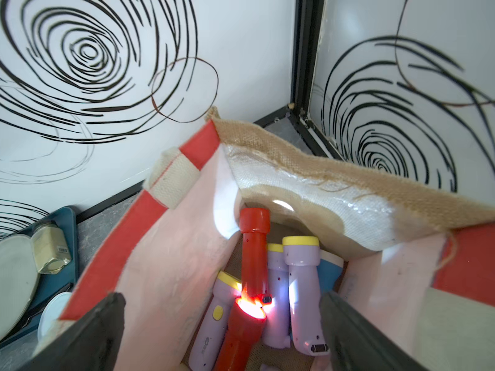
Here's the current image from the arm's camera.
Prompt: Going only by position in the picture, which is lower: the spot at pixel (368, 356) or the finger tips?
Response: the spot at pixel (368, 356)

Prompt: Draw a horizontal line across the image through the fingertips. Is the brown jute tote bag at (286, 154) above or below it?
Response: above

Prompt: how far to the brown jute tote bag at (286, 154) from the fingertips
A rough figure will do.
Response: around 4in

